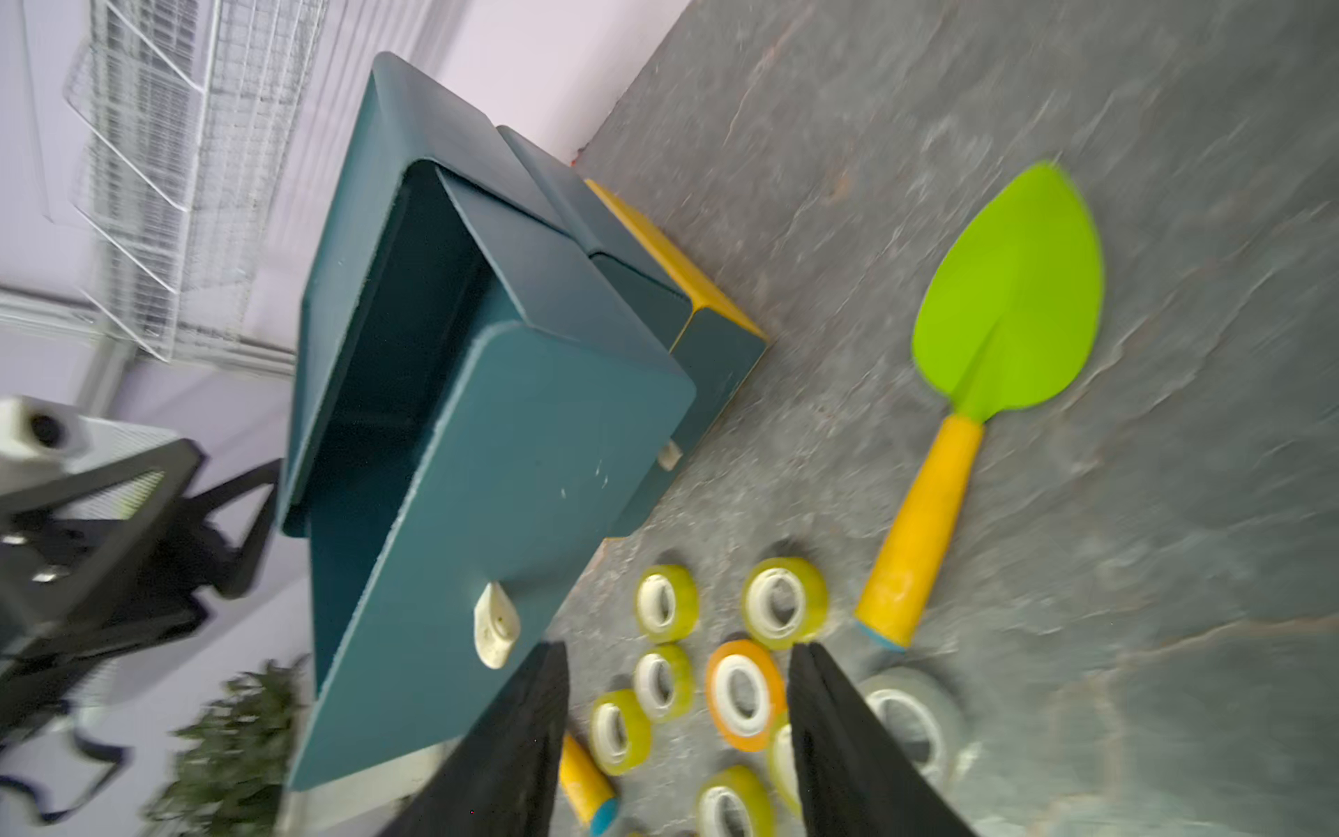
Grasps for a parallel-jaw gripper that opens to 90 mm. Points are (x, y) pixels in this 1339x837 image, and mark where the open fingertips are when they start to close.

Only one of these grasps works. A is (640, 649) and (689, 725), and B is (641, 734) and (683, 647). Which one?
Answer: A

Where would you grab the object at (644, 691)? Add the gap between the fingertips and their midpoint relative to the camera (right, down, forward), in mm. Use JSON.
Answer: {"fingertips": [[629, 584], [713, 631]], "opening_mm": 86, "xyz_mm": [-3, 131, 334]}

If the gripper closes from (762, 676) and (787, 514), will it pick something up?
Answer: Yes

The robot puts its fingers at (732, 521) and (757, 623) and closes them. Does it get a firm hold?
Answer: No

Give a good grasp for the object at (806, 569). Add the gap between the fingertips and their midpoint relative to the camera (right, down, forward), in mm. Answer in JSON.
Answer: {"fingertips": [[776, 540], [800, 669]], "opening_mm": 65, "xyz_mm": [67, 105, 272]}

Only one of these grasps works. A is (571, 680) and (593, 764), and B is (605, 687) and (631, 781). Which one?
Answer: B

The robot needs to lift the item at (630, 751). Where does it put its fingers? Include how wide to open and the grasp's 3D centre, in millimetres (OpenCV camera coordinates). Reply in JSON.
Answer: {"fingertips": [[612, 674], [633, 788]], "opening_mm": 68, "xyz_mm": [-36, 218, 342]}

